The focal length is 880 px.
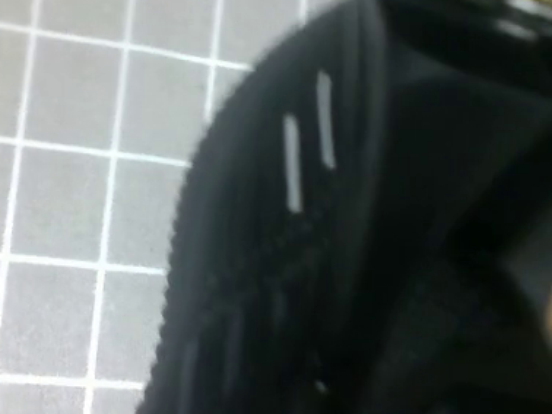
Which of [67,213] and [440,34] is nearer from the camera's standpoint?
[440,34]

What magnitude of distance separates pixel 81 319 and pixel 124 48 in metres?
0.119

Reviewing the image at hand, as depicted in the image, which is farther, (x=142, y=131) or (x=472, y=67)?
(x=142, y=131)

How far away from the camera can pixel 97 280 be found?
0.363 m

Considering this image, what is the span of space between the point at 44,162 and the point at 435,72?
269 mm

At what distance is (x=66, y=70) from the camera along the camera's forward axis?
0.374 meters

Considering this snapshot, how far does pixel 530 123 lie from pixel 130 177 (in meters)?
0.269

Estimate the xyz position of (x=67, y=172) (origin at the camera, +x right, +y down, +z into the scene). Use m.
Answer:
(-0.087, -0.014, 0.367)

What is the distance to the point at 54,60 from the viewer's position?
1.224 ft

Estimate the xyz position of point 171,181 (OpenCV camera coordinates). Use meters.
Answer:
(-0.045, -0.011, 0.379)

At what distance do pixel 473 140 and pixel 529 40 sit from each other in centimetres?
1.6

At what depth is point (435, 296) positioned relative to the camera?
131 millimetres

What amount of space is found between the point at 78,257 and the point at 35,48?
0.091 metres

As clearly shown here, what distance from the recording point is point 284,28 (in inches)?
16.00

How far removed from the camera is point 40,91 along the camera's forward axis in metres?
0.369

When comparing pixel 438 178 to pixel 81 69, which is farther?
pixel 81 69

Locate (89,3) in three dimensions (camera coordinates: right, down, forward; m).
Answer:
(-0.081, -0.088, 0.382)

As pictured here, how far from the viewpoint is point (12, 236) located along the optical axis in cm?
35.6

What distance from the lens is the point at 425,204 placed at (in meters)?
0.133

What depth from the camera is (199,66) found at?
0.391 m

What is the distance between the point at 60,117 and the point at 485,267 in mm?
267
